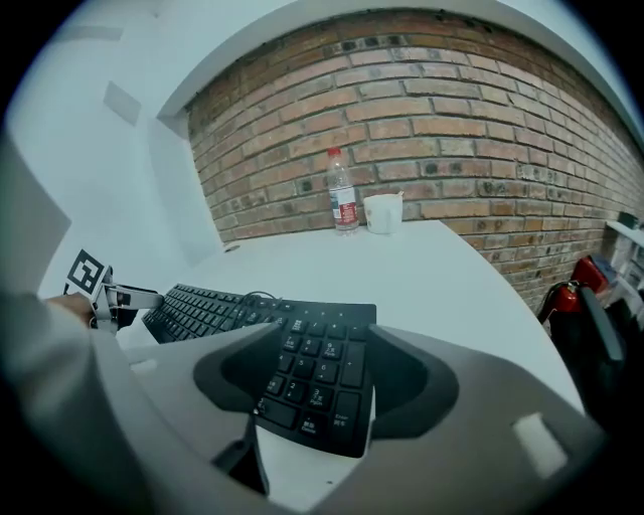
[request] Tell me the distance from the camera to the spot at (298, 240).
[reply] 0.451 meters
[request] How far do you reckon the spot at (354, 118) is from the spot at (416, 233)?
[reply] 0.342 meters
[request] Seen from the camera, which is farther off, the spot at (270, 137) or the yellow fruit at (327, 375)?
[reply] I don't see a yellow fruit.
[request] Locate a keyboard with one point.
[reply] (312, 367)
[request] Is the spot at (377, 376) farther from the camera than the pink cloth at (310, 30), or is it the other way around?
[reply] I don't see any pink cloth in this image.
